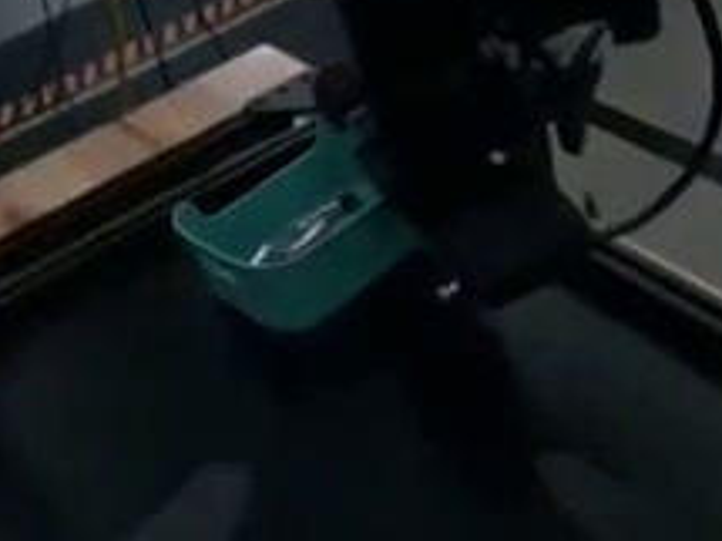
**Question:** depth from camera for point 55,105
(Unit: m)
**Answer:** ~2.717 m.

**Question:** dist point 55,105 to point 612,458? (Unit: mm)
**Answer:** ~2430 mm.

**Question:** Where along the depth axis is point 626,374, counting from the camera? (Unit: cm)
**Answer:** ~55.0 cm.

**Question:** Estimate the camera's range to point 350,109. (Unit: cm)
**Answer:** ~57.3 cm.

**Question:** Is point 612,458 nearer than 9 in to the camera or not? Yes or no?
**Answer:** No.

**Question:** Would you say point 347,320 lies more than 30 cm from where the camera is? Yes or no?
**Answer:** Yes.

